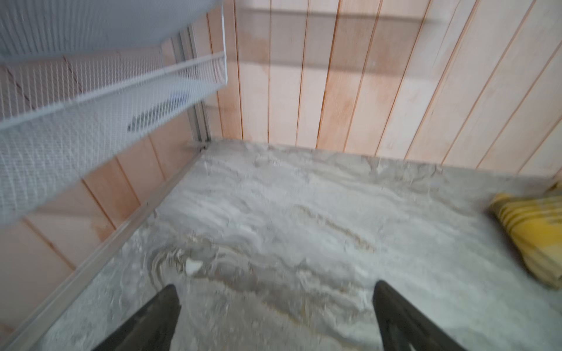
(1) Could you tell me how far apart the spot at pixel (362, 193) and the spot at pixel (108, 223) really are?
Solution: 0.404 m
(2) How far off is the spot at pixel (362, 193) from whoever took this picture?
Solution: 0.332 m
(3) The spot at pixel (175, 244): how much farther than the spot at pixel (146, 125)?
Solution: 0.052 m
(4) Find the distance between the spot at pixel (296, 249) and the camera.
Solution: 0.251 m
